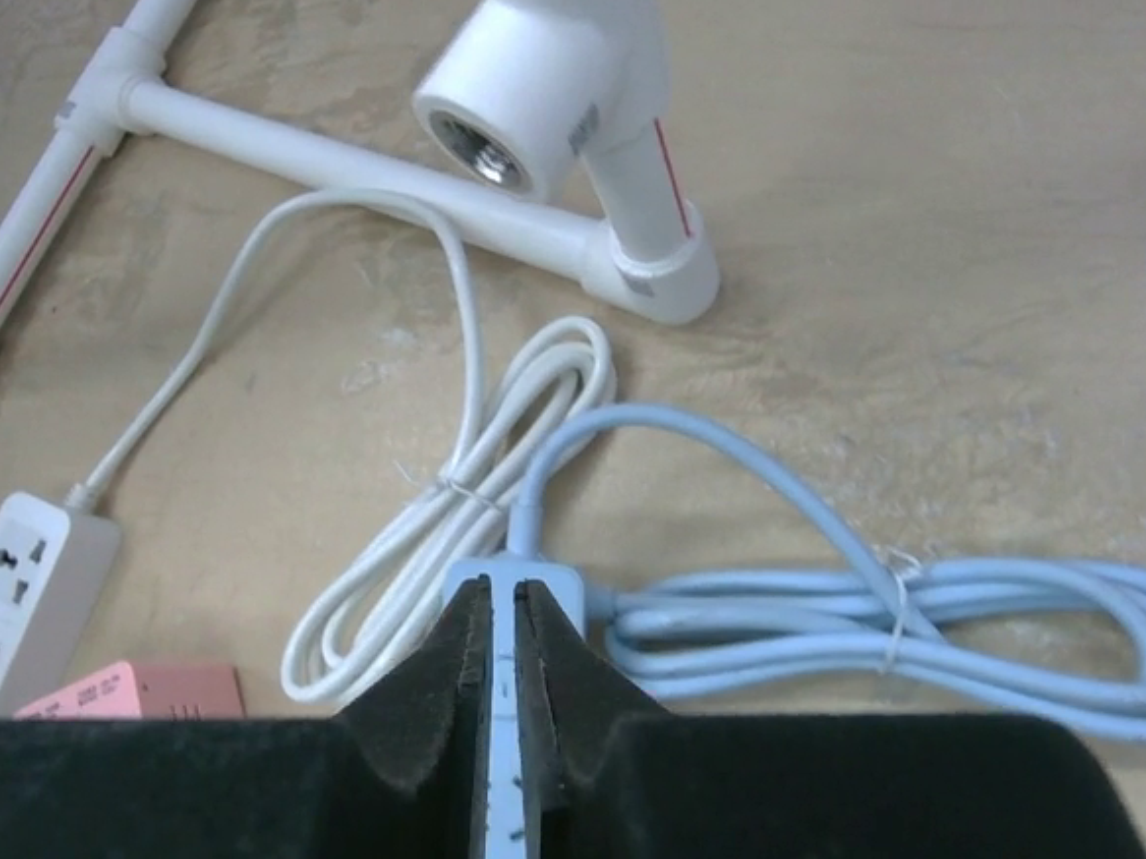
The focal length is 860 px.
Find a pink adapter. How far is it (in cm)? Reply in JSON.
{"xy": [132, 692], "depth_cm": 30.3}
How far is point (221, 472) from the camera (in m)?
0.397
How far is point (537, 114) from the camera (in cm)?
18.1
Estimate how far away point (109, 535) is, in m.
0.400
